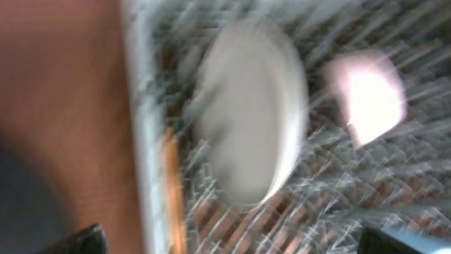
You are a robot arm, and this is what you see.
Question: The square grey plastic rack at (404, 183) is to the right of the end effector, true?
Answer: Yes

Question: Along the tool's pointing axis, how far past the tip is the square grey plastic rack?
Answer: 25.8 centimetres

